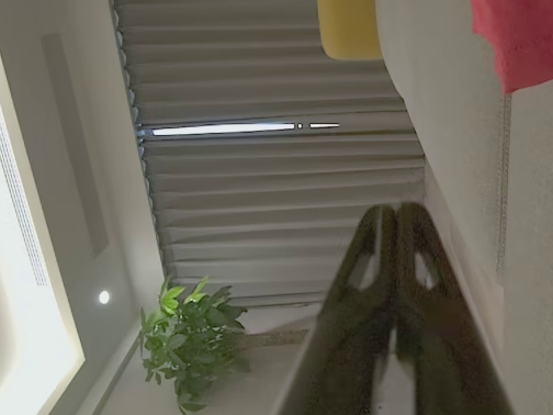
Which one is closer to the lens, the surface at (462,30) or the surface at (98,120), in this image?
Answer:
the surface at (462,30)
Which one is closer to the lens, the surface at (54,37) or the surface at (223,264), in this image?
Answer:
the surface at (54,37)
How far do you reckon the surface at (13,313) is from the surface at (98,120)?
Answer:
approx. 133 centimetres
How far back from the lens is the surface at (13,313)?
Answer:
approx. 346 centimetres
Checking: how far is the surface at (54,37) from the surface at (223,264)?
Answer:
approx. 192 centimetres
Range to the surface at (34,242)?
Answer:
approx. 347 centimetres
